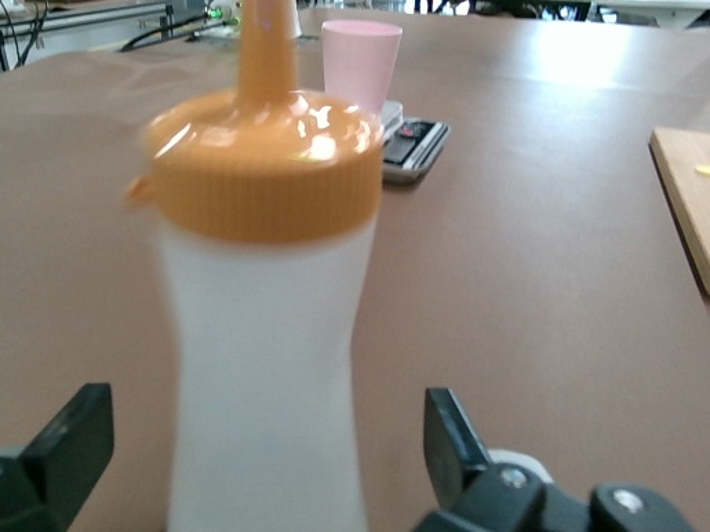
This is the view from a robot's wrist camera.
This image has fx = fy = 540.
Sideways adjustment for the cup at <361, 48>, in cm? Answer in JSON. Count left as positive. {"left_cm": -6.3}
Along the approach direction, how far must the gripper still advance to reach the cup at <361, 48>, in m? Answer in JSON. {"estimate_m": 0.338}
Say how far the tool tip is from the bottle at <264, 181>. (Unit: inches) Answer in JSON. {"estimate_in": 3.9}
